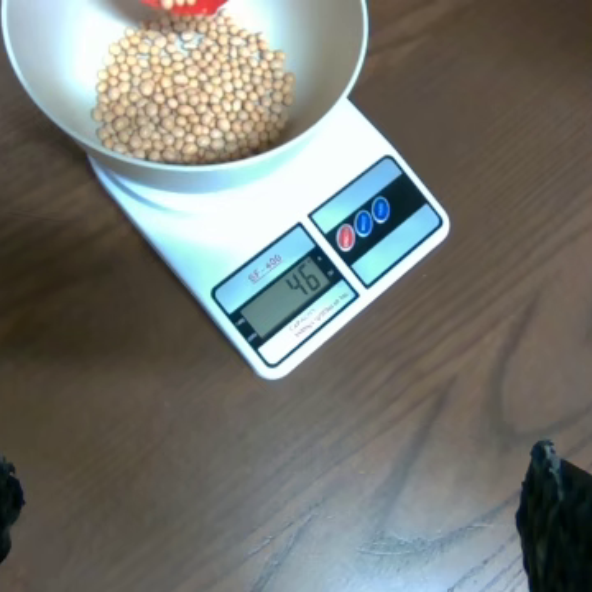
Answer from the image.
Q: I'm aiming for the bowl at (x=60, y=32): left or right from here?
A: Left!
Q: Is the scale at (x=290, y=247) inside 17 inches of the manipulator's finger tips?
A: Yes
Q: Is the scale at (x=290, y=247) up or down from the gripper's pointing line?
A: Down
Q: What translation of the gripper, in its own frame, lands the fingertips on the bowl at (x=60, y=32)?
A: Left by 4.3 inches / up by 2.9 inches / forward by 9.1 inches
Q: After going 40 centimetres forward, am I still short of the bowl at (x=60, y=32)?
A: No
